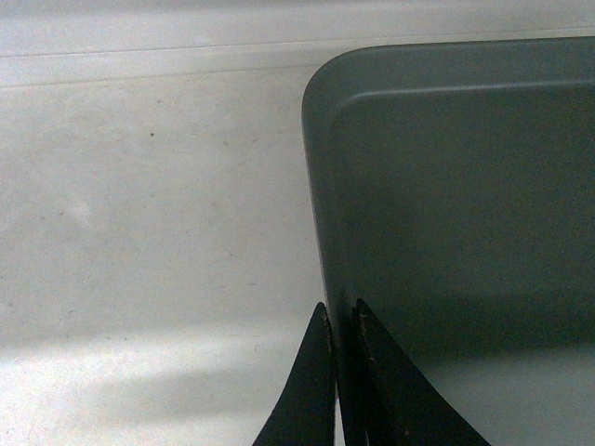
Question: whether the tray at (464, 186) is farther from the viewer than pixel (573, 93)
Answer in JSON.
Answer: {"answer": false}

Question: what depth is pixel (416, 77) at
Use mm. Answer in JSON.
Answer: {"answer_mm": 147}

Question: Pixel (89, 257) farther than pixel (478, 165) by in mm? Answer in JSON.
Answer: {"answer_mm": 75}

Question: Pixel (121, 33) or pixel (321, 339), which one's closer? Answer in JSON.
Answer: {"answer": "pixel (321, 339)"}

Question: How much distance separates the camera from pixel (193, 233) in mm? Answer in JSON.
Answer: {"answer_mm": 215}

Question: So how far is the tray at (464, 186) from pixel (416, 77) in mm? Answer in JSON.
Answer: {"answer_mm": 51}

